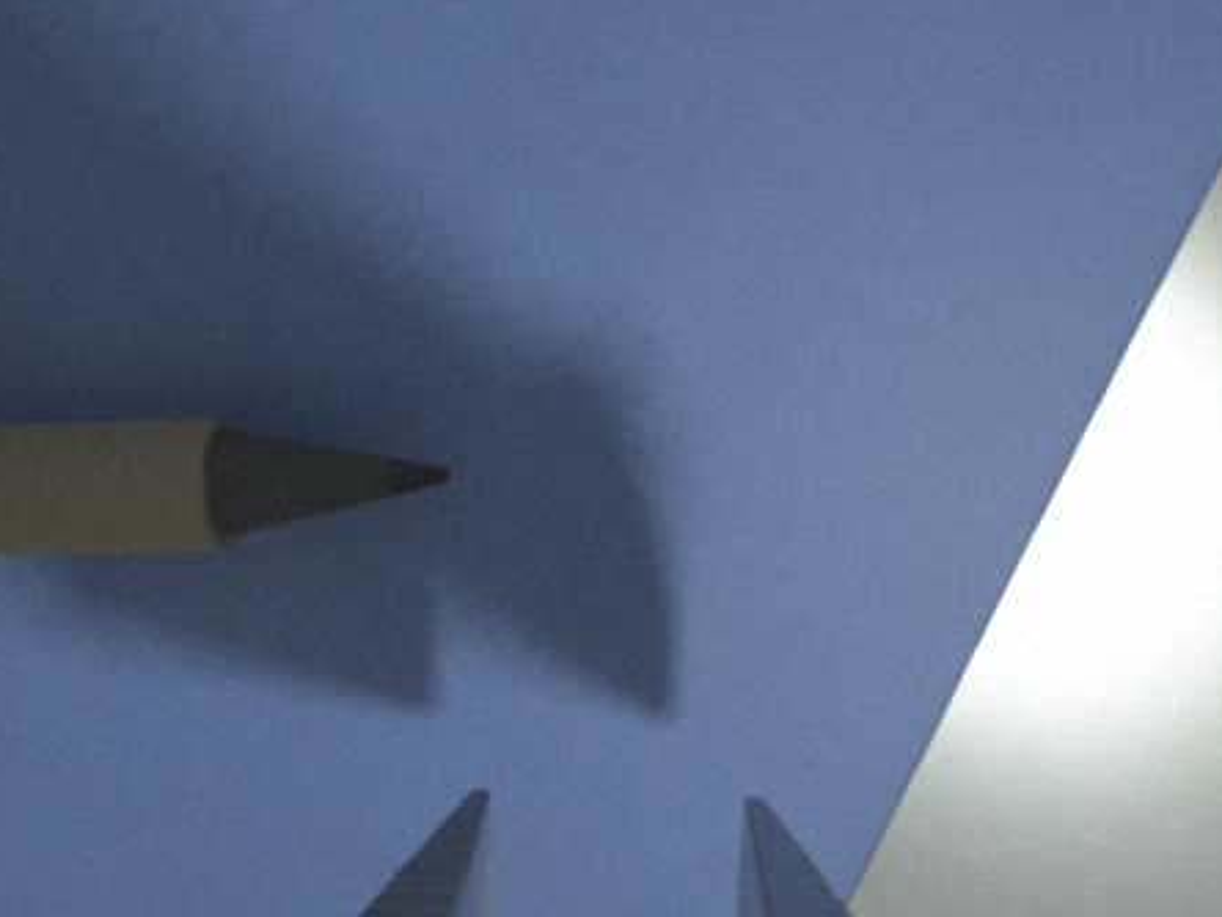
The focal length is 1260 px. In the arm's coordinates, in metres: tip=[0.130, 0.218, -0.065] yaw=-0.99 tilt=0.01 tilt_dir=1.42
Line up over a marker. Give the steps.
Marker: at (56, 488)
Going straight down, the gripper lands at: (623, 723)
Offset right in the picture ≈ -0.076 m
Offset up in the picture ≈ 0.045 m
Picture right, in the arm's axes = (cos(yaw), sin(yaw)) = (cos(-0.99), sin(-0.99)) = (0.549, -0.836)
Picture up, in the arm's axes = (-sin(yaw), cos(yaw)) = (0.836, 0.549)
Move = offset right * picture right + offset up * picture up = -0.076 * (0.549, -0.836) + 0.045 * (0.836, 0.549) = (-0.004, 0.088) m
Goal = tip + move = (0.130, 0.218) + (-0.004, 0.088) = (0.126, 0.306) m
Length of the move = sqrt((-0.004)^2 + 0.088^2) = 0.088 m
Lined up before the move (within 0.02 m)? 0.088 >= 0.02, so no
